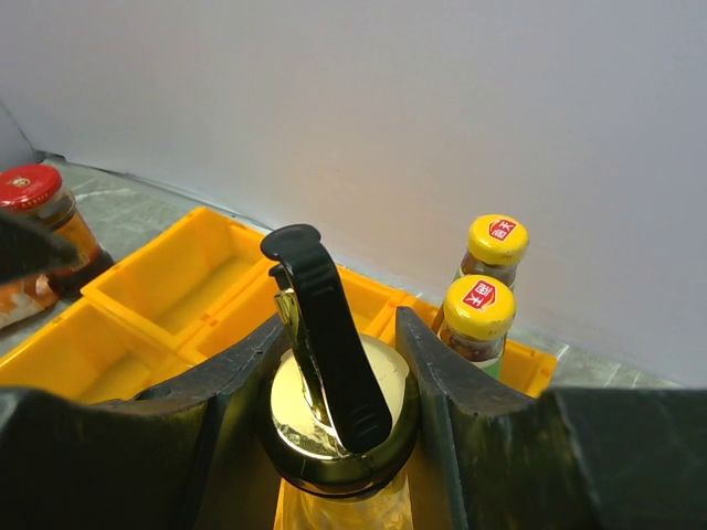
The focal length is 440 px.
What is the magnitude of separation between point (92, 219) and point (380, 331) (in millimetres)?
448

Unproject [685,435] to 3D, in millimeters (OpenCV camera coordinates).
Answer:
(24, 13, 31)

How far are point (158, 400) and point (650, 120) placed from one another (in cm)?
32.0

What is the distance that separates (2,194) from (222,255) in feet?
0.652

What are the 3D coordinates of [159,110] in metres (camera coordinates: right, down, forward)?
(-0.239, -0.179, 0.507)

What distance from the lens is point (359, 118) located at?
0.383 m

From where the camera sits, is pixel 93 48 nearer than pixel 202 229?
No

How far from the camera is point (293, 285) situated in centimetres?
7.7

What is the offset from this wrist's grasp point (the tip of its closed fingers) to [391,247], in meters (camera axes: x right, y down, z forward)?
(0.037, -0.034, 0.313)

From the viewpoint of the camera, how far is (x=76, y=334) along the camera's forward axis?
0.376 metres

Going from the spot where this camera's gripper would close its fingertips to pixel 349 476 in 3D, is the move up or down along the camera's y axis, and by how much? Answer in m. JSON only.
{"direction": "down", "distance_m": 0.024}

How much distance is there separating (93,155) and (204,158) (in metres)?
0.240

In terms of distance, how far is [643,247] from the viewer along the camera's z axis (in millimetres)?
329

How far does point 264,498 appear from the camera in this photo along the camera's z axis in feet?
0.327

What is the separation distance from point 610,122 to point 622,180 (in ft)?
0.148

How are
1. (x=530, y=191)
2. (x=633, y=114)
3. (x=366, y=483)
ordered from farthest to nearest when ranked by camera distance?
(x=530, y=191) > (x=633, y=114) > (x=366, y=483)

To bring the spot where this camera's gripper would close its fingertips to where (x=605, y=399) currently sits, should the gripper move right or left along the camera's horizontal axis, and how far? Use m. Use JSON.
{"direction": "right", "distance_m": 0.024}

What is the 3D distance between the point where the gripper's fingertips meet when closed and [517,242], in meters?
0.129

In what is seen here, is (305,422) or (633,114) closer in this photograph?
(305,422)

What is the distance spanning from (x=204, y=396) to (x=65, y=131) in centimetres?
72.5

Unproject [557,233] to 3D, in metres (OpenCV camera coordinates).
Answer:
(0.162, -0.024, 0.358)

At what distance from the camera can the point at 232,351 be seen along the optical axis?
0.330 feet

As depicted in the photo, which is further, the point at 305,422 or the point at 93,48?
the point at 93,48

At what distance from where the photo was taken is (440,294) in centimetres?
46.2

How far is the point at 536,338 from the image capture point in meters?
0.422

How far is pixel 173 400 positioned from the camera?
2.73 inches

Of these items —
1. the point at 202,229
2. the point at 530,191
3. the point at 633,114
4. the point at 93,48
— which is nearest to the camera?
the point at 633,114
